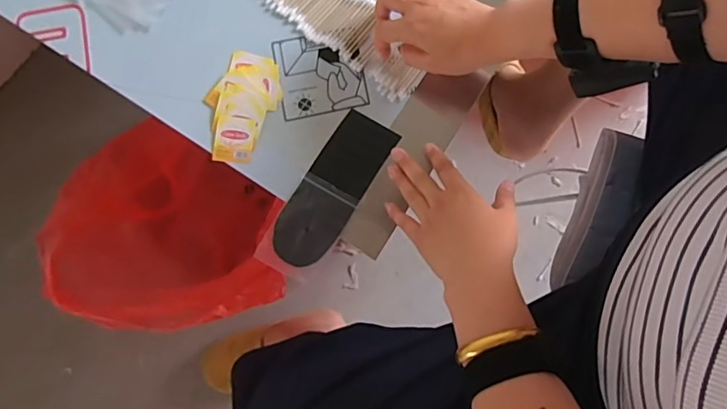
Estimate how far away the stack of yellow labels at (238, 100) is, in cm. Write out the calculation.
Edge pixels: (268, 57), (214, 160)
Physical size ≈ 12.2 cm
Size in the image = √((268 − 214)² + (160 − 57)²) = 116 px
Focal length ≈ 500 px
Distance from the camera = focal length × physical size ÷ size in the image = 500 × 12.2 ÷ 116 = 52.6 cm
